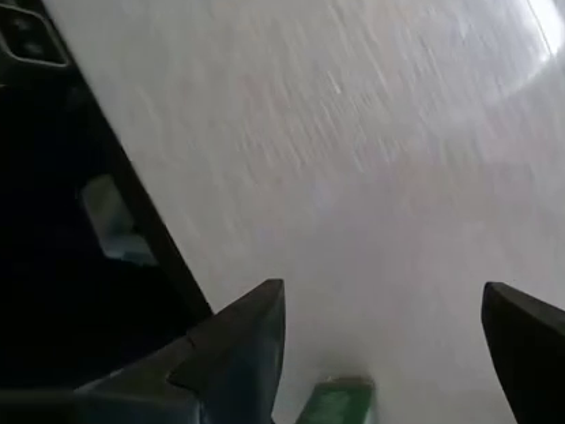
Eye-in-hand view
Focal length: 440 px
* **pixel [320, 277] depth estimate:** 30.7 centimetres
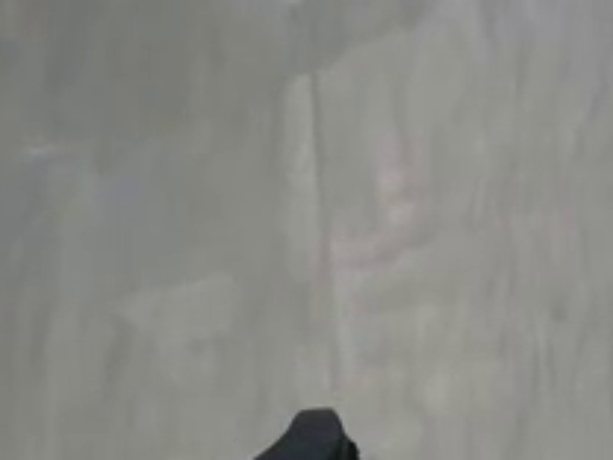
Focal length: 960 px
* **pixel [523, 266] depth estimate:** 22.1 centimetres
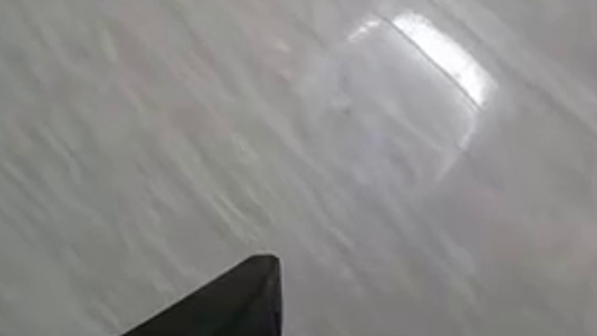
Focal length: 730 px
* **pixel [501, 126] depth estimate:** 20.7 centimetres
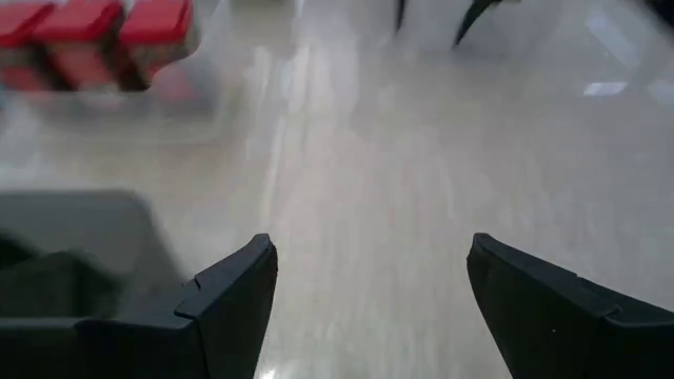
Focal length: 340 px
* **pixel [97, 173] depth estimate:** 28.2 centimetres
